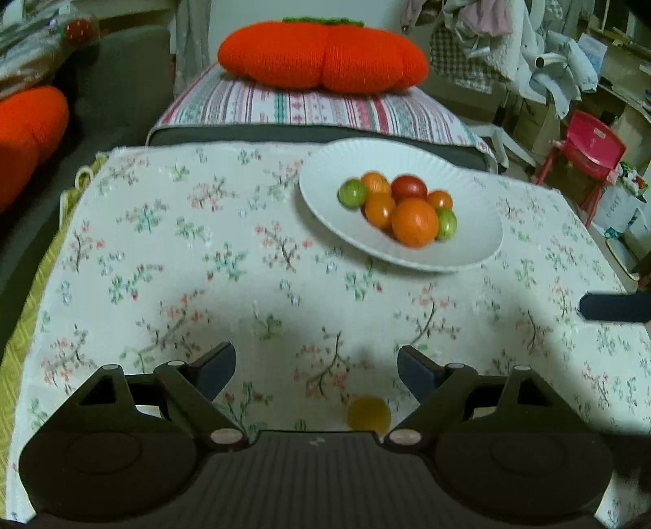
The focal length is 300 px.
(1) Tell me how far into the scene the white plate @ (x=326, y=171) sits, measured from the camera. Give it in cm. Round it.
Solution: 30 cm
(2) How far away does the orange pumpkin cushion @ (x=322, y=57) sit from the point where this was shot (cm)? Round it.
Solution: 34 cm
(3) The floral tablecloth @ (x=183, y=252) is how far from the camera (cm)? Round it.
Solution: 25 cm
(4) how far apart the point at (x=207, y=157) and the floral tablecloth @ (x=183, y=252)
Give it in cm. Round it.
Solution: 14 cm
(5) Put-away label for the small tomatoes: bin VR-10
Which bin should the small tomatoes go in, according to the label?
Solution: The small tomatoes should go in bin VR-10.
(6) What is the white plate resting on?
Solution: A floral cloth
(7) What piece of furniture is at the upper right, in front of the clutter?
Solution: A small red chair
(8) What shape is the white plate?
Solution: Oval
